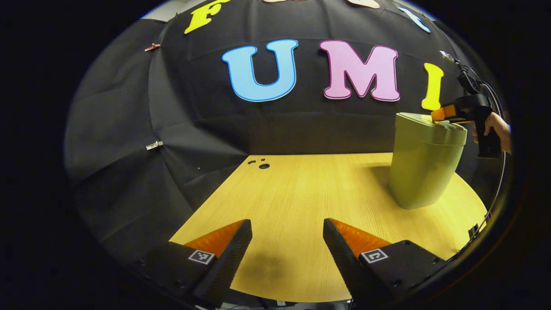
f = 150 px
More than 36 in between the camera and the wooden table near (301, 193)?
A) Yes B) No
B) No

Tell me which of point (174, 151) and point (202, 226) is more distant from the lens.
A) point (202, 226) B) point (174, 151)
B) point (174, 151)

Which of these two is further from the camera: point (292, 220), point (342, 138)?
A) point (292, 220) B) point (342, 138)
B) point (342, 138)

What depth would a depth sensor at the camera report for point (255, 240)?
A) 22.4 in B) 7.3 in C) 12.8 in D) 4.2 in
C) 12.8 in

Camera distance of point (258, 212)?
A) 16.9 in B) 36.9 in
A) 16.9 in

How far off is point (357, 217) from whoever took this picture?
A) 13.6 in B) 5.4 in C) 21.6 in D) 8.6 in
A) 13.6 in

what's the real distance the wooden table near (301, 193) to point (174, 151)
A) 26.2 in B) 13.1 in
A) 26.2 in

